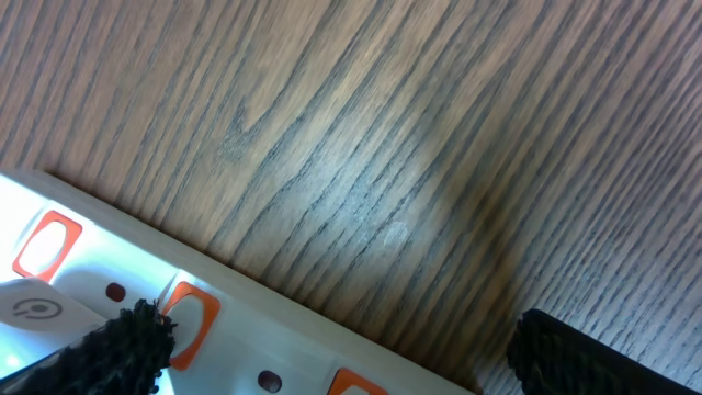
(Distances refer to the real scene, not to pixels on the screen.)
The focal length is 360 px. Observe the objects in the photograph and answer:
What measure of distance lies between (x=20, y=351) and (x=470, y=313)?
4.59 inches

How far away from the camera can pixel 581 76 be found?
10.1cm

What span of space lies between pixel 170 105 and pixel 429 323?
11.8 cm

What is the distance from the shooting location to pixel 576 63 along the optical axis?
10.1 cm

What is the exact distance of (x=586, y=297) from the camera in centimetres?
10.2

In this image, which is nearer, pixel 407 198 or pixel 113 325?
pixel 113 325

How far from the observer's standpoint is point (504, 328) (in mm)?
107

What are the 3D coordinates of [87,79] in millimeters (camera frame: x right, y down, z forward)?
(-102, -45, 138)

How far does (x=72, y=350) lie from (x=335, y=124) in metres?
0.09

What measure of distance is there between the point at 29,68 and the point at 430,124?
16.2cm

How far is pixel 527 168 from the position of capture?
0.10 metres

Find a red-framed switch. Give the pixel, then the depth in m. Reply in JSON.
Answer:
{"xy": [188, 318], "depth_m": 0.104}

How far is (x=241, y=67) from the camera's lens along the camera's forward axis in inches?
4.87

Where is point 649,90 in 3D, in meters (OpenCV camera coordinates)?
(0.084, -0.029, 0.098)

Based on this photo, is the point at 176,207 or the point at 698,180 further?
the point at 176,207

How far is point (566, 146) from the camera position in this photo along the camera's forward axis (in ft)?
0.34

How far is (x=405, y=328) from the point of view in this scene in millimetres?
114

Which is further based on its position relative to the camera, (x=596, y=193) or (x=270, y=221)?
(x=270, y=221)
